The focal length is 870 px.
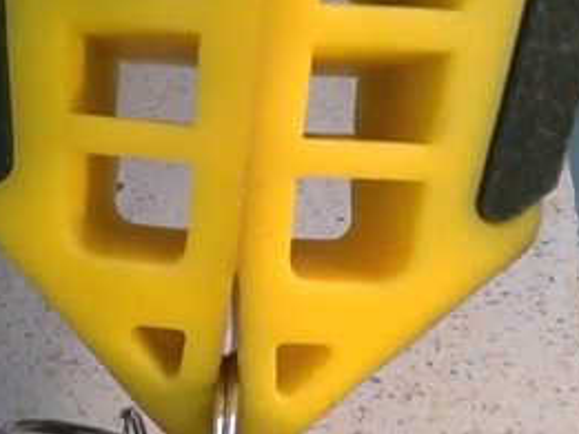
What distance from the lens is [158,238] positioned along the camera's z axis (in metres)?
0.079

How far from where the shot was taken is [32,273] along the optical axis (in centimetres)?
7.4

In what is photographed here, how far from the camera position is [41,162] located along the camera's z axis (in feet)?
0.228

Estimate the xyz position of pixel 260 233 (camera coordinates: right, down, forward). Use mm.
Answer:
(-3, 1, 74)

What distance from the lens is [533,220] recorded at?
75 mm

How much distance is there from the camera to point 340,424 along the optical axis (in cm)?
30.4

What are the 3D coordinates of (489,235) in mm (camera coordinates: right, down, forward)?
(16, 2, 75)

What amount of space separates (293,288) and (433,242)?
1.2cm

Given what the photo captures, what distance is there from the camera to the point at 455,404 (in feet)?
1.014

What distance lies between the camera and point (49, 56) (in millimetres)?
66

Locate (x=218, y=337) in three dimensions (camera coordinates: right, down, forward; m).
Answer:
(-0.007, 0.011, 0.078)

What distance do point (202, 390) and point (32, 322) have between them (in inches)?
10.86

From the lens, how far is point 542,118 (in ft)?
0.230

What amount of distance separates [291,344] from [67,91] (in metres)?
0.032

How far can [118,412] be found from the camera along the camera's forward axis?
30.6 cm
